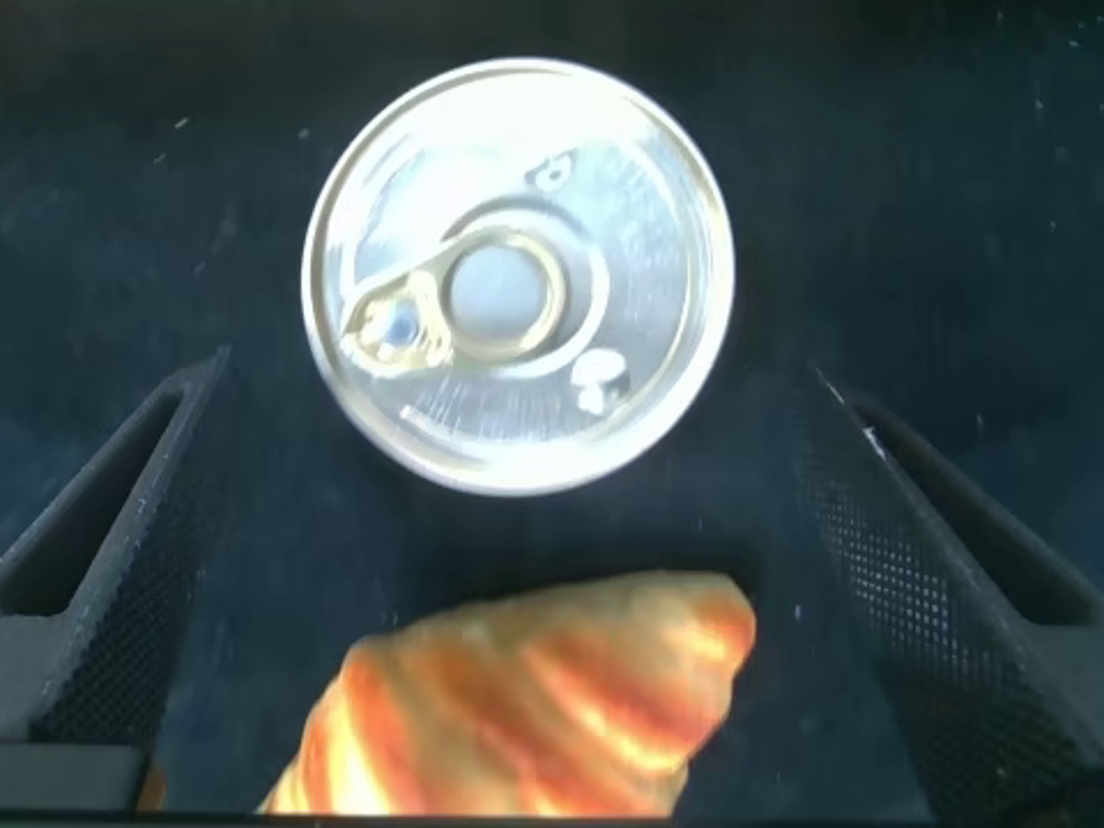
> i wonder if the can is wider than 100 mm
Answer yes or no.
No.
> how far is the croissant at (518, 704) from the can at (516, 272) in real life
Measure in mm. Tell me briefly.
About 84 mm.
